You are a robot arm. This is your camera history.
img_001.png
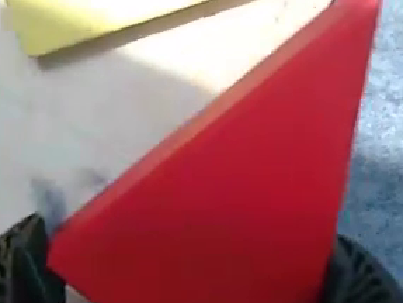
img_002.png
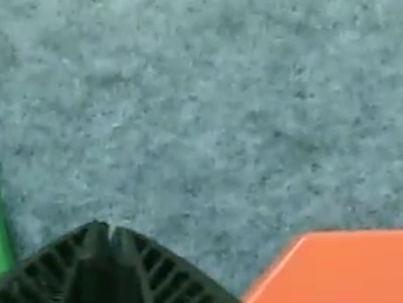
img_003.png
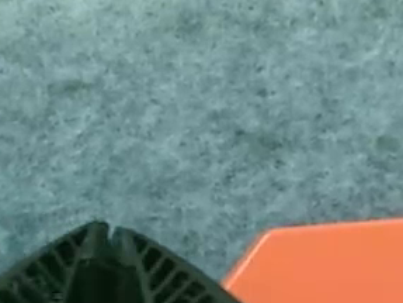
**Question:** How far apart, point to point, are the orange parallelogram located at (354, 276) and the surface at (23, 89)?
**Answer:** 87 millimeters.

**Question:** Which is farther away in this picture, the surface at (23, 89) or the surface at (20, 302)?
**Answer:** The surface at (23, 89).

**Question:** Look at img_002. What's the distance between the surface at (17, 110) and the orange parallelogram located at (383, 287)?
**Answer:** 91 millimeters.

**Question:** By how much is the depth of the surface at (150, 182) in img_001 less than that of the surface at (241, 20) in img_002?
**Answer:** 49 millimeters.

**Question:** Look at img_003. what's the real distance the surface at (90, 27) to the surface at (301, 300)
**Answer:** 81 millimeters.

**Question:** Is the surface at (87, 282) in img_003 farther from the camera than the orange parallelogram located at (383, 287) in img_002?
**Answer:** No.

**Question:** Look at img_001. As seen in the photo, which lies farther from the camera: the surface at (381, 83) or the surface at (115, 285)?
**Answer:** The surface at (381, 83).

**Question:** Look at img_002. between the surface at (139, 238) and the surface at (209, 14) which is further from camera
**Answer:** The surface at (209, 14).

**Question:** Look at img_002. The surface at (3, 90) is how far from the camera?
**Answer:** 149 millimeters.

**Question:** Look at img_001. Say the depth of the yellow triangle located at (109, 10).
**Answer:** 150 millimeters.

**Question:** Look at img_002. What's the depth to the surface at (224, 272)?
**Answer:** 145 millimeters.

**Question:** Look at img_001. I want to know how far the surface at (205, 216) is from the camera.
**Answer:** 109 millimeters.

